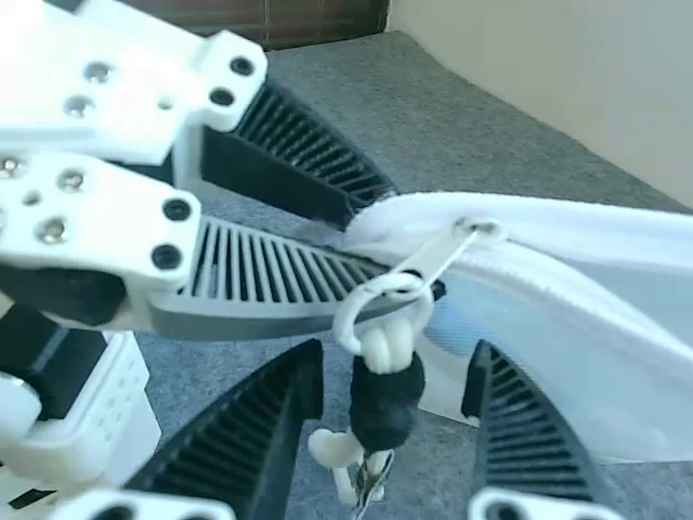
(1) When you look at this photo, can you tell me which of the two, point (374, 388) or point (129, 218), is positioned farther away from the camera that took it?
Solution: point (374, 388)
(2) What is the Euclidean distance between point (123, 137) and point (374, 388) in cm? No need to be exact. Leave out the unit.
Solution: 8
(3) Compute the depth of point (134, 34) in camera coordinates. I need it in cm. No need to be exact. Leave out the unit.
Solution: 11
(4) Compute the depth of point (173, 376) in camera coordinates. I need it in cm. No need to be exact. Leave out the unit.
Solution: 30
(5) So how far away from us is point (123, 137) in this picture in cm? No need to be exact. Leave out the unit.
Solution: 10
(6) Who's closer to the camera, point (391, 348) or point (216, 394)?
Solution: point (391, 348)
